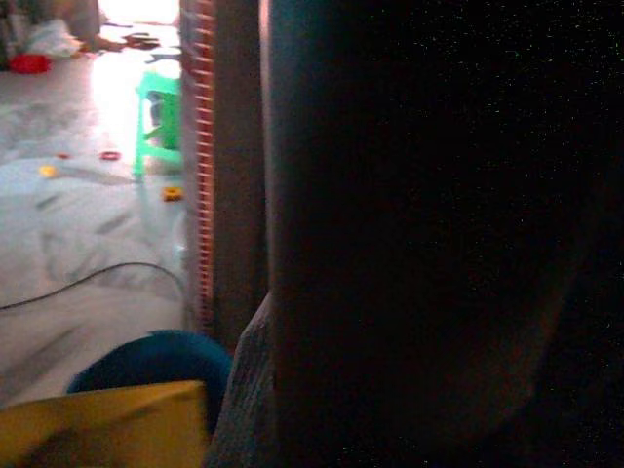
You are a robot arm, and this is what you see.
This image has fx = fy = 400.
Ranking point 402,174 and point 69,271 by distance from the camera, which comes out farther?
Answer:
point 69,271
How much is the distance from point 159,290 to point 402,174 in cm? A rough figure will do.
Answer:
109
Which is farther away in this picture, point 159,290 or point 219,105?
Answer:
point 159,290
